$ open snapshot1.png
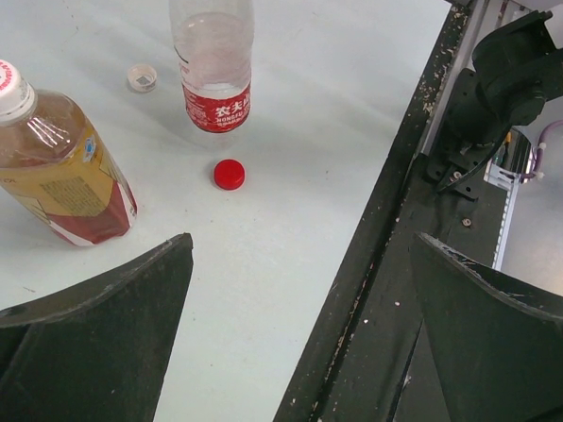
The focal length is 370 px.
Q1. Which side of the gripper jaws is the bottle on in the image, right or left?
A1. left

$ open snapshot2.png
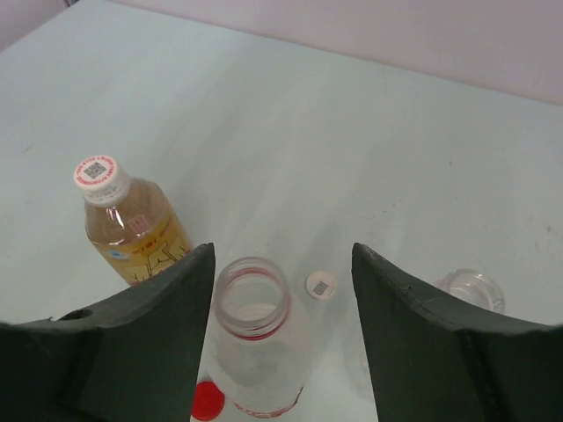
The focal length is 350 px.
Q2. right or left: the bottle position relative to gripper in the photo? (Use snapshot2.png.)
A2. left

